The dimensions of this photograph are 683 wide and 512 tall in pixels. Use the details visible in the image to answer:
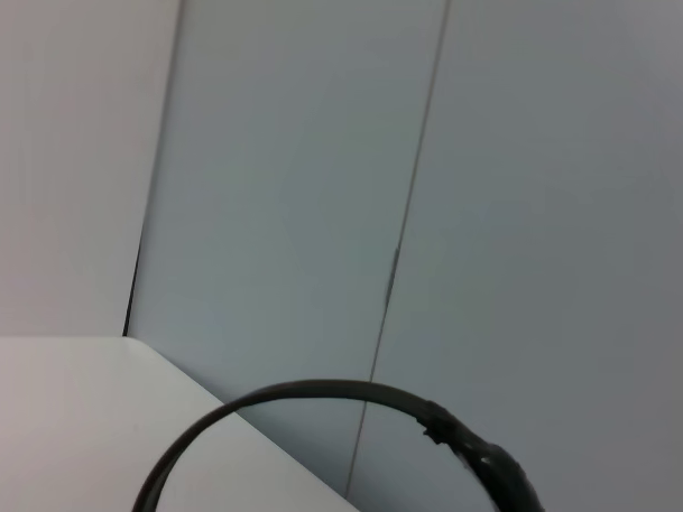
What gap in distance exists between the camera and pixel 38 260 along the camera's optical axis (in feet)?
2.497

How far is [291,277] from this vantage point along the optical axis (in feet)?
2.122

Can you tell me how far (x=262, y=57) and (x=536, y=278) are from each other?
38.5cm

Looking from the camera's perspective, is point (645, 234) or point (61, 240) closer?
point (645, 234)

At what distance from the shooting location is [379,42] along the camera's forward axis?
57.6 centimetres

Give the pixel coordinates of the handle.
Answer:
[349,389]

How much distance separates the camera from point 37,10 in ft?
2.298

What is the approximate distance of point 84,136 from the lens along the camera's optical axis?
759 millimetres

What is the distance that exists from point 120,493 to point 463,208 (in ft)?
1.046

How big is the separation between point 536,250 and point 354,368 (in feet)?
0.664

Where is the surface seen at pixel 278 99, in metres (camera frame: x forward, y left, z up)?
(0.671, 0.062, 0.155)

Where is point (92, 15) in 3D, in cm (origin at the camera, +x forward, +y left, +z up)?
(73.5, 26.4, 25.6)

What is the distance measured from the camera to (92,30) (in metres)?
0.738

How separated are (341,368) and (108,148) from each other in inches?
15.38

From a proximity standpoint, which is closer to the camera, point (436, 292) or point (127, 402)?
point (436, 292)

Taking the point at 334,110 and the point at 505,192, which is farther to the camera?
the point at 334,110

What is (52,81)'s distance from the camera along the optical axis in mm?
724

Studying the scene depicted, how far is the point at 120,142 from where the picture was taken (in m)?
0.786
